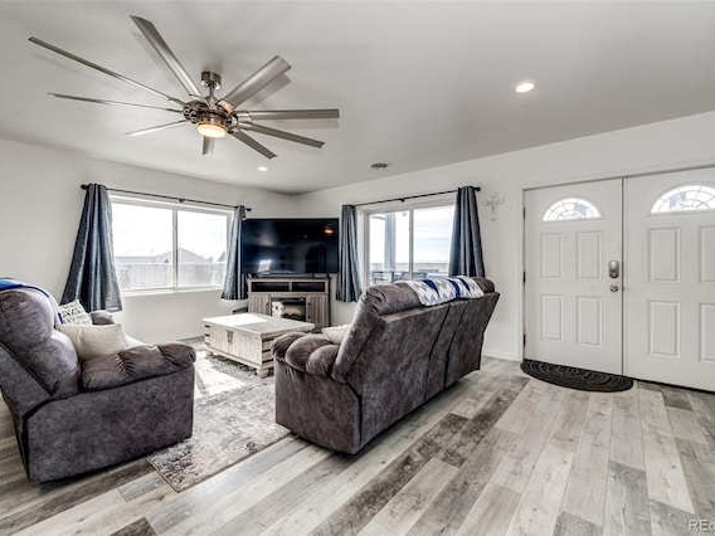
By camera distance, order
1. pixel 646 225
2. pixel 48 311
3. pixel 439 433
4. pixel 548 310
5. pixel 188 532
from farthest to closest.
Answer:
pixel 548 310
pixel 646 225
pixel 439 433
pixel 48 311
pixel 188 532

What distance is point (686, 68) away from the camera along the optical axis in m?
2.05

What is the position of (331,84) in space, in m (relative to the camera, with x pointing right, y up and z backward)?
(-0.18, 1.29, -2.32)

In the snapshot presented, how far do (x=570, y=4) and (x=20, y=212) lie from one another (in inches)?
202

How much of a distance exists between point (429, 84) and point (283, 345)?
207 centimetres

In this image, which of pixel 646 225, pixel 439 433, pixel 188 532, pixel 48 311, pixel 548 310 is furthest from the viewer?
pixel 548 310

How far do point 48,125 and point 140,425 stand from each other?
296 cm

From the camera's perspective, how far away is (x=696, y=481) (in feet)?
5.34

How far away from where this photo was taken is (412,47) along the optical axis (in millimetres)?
1904

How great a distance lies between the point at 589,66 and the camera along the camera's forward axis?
80.4 inches

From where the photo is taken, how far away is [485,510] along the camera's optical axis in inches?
58.7

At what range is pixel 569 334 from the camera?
11.1ft

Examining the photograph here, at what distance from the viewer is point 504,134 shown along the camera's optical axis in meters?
3.14

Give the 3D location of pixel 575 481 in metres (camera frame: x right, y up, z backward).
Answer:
(1.13, -1.11, -1.66)

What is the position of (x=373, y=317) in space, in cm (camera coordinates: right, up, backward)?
(8, -25, -166)

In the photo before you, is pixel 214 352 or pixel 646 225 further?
pixel 214 352

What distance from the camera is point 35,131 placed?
10.6 feet

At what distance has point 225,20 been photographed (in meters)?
1.72

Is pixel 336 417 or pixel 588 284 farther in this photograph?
pixel 588 284

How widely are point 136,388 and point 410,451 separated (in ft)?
5.31

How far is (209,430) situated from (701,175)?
4383mm

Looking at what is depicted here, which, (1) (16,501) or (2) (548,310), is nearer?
(1) (16,501)

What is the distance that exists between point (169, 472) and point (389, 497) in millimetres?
1185
